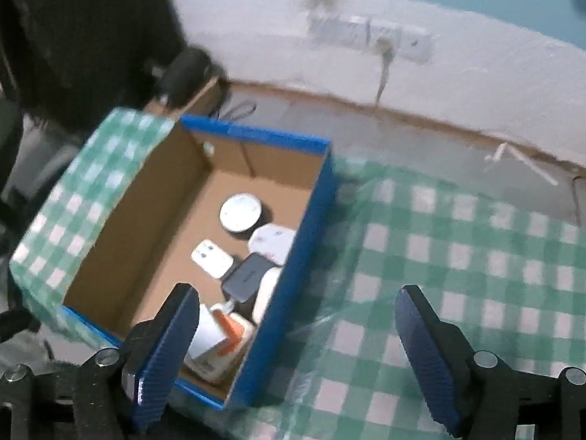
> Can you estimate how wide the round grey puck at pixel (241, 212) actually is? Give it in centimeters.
I'd estimate 6.3 cm.
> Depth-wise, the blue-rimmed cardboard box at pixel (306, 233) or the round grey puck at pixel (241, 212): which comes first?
The closer one is the blue-rimmed cardboard box.
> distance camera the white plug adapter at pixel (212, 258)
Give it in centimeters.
I'd say 39.5 cm.
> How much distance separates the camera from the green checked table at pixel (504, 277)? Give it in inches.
That's 15.5 in.
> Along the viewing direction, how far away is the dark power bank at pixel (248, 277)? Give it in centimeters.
Maybe 39.2 cm.
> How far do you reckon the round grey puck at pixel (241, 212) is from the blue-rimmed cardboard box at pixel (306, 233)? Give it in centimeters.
Estimated: 12.5 cm.
